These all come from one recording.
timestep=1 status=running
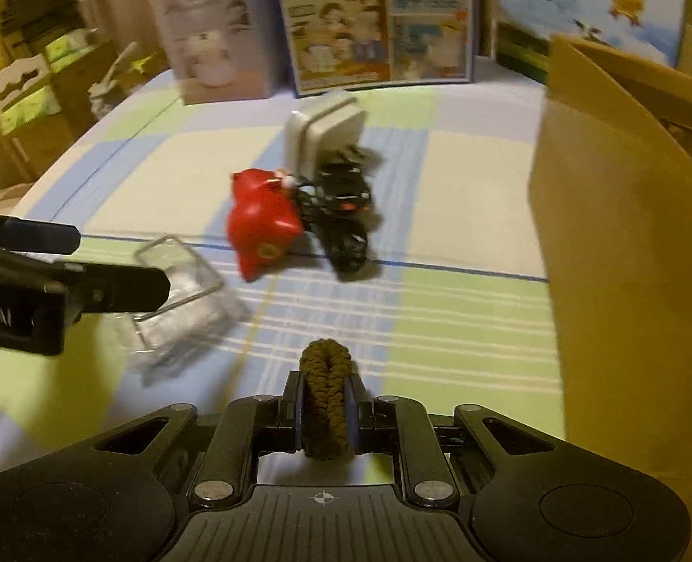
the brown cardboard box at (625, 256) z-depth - 4.3 inches
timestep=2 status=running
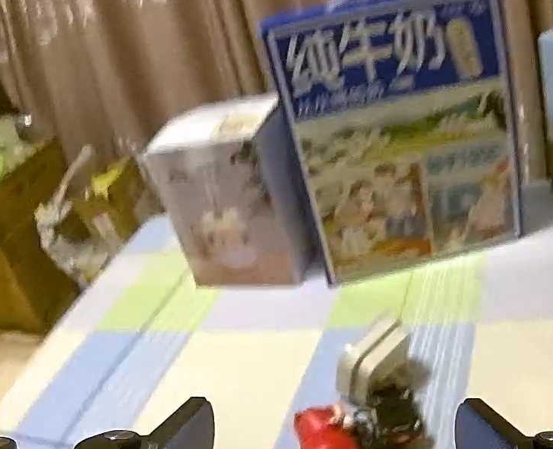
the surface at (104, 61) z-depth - 68.1 inches
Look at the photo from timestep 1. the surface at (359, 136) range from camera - 11.0 inches
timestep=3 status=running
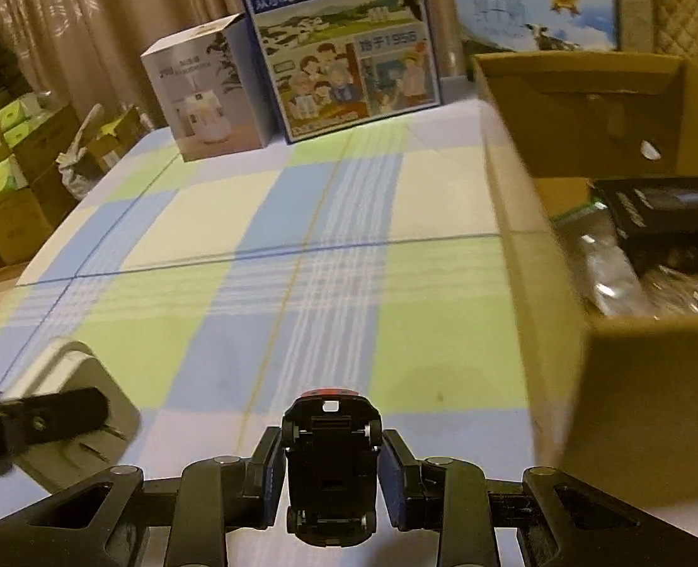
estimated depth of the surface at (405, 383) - 11.1 inches
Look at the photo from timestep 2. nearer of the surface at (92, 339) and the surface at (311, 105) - the surface at (311, 105)
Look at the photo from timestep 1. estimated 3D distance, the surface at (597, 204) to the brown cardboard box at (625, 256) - 1.4 inches
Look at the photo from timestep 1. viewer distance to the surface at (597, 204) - 5.4 inches
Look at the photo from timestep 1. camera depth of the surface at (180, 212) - 11.3 inches
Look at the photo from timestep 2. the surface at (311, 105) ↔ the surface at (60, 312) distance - 42.3 inches
